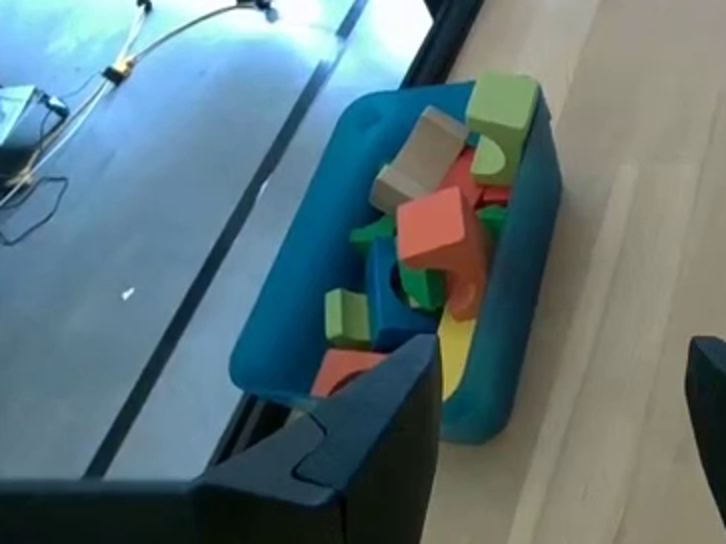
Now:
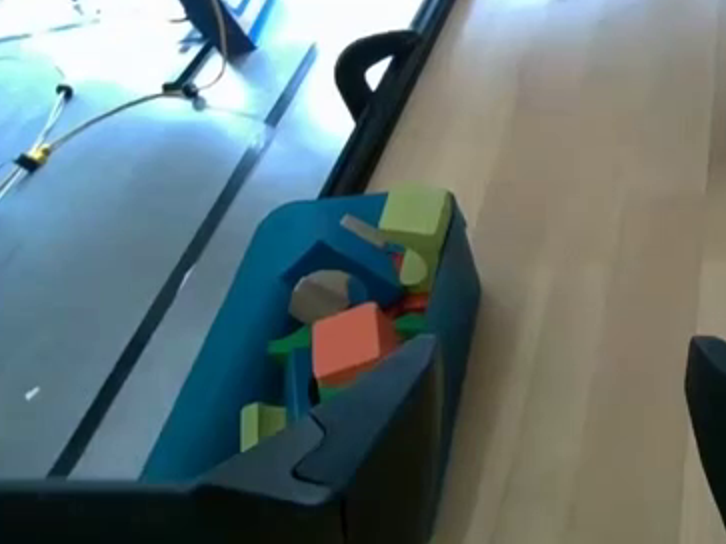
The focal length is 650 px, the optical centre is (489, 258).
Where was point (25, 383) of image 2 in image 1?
[121, 283]
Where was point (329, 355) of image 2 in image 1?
[413, 238]
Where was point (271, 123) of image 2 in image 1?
[342, 34]
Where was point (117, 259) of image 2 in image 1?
[199, 169]
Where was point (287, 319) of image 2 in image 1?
[367, 209]
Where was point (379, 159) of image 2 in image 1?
[457, 55]
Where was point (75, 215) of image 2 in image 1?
[159, 126]
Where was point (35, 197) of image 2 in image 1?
[122, 108]
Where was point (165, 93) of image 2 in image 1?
[238, 4]
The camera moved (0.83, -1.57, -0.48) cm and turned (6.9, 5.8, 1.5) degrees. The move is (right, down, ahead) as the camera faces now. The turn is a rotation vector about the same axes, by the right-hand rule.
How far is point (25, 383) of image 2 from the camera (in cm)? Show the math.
Same point in image 1: (121, 283)
Lens distortion: too large to triangulate
Estimated depth ~ 186.2 cm
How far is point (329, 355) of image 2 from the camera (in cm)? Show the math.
Same point in image 1: (413, 238)
Lens distortion: small
Without the rotation = (413, 238) rotated by (-6.9, -5.8, -1.5) degrees = (345, 320)
Parallax in y = 320 - 355 = -35 px
Pixels from centre = 320 - 258 = 62 px
Depth = (focal length * move down - pixels from centre * move ahead) / parallax = (650 * (-1.57) - 62 * (-0.48)) / (-35) = (-1020.5 - (-29.76)) / (-35) = -990.74 / (-35) = 28.3 cm
